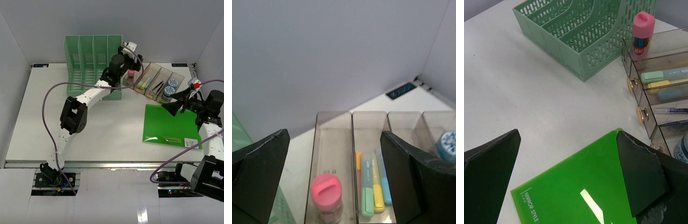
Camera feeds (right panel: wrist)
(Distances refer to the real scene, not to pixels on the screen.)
A straight line from the spot at pixel 584,43 to the spot at pixel 483,15 would be 51.5 cm long.
The estimated distance from the desk located at 496,93 to the spot at pixel 558,53 is 20.0 cm.
The real-world distance between the spot at pixel 638,50 and the spot at pixel 523,31 is approximately 39.0 cm.
Of the two, the desk located at 496,93 and the spot at pixel 638,50, the one nearest the camera is the spot at pixel 638,50.
The camera sees the spot at pixel 584,43 at a depth of 50.2 cm.
The nearer to the camera, of the spot at pixel 466,47 and the spot at pixel 558,53, is the spot at pixel 558,53.
The spot at pixel 613,120 sits 39.5 cm from the camera.
